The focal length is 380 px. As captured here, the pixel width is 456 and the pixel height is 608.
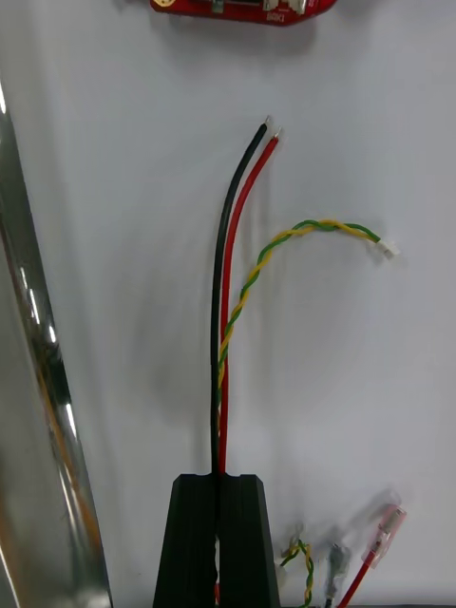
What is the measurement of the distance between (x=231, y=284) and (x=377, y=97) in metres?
0.06

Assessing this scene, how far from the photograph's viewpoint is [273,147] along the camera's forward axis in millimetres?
94

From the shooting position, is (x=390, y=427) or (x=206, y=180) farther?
(x=390, y=427)

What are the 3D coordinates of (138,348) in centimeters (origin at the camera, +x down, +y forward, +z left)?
(1.3, 11.4, 2.5)

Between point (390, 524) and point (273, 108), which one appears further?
point (390, 524)

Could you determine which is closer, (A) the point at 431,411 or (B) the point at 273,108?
(B) the point at 273,108

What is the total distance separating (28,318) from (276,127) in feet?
0.28

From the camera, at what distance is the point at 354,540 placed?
13.4cm

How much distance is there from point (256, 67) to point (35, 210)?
2.67 inches

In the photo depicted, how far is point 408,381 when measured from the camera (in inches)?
4.46

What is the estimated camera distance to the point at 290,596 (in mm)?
145

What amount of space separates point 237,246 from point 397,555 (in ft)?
0.42

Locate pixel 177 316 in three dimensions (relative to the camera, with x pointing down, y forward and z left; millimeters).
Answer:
(4, 110, 12)

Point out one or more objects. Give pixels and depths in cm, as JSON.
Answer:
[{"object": "round red circuit board", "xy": [247, 8], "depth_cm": 7.6}]

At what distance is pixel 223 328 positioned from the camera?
0.360 feet

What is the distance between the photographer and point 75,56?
89mm

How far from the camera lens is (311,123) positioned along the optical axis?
9.2 cm

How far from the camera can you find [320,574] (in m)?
0.14
